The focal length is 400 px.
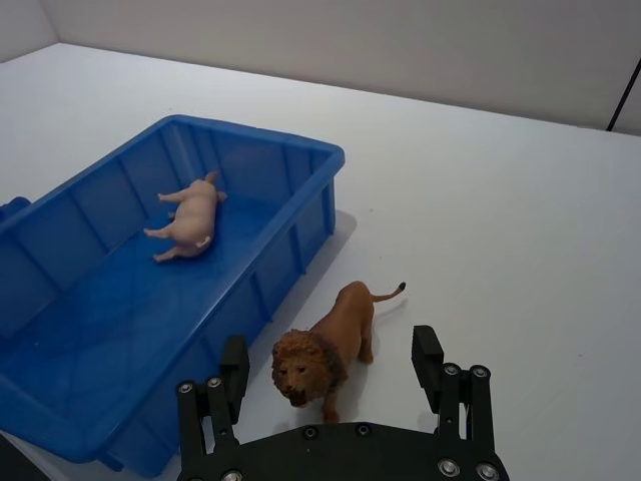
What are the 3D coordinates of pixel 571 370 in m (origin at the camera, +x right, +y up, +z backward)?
(0.148, -0.075, -0.228)

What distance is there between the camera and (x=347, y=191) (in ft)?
1.212

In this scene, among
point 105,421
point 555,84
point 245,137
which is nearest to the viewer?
point 105,421

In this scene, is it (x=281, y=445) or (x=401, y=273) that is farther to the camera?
(x=401, y=273)

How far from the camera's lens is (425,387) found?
156 millimetres

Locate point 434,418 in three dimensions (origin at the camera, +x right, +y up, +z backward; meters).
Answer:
(0.065, -0.098, -0.217)

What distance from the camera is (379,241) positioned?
319mm

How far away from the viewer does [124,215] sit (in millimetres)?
329

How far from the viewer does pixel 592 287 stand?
0.266m

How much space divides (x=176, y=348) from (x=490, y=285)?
210 mm

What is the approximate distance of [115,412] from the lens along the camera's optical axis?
6.42 inches

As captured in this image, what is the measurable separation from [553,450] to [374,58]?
44.6 centimetres

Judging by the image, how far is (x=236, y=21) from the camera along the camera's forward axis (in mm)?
554

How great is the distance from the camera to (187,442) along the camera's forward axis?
126 mm

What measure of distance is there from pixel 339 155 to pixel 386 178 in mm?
106

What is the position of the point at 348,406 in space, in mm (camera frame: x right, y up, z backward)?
(17, -95, -226)

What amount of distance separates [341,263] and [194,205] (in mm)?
128

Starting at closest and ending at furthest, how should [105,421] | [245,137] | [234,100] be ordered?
[105,421] < [245,137] < [234,100]

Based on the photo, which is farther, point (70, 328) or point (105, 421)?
point (70, 328)

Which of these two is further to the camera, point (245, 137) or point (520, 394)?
point (245, 137)

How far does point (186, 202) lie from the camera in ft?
1.067

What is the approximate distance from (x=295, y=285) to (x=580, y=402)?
187mm

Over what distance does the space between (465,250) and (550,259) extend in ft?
0.196
